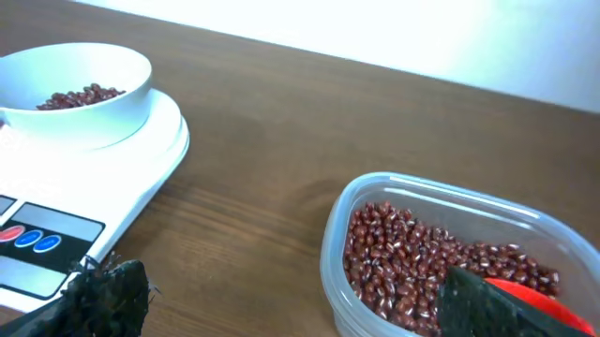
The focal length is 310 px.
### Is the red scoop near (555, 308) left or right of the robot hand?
right

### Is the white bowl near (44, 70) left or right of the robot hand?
left

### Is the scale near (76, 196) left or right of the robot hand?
left

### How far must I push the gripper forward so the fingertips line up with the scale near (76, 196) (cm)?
12.7 cm

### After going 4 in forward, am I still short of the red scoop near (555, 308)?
no

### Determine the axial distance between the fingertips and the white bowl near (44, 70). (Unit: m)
0.210 m

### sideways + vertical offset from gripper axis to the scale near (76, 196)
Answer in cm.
left by 16.9 cm; down by 4.4 cm

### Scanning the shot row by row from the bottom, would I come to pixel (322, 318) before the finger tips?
yes

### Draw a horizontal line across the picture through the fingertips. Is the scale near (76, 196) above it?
yes

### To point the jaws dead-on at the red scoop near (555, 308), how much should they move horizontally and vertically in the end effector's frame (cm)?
right by 14.5 cm; down by 7.1 cm

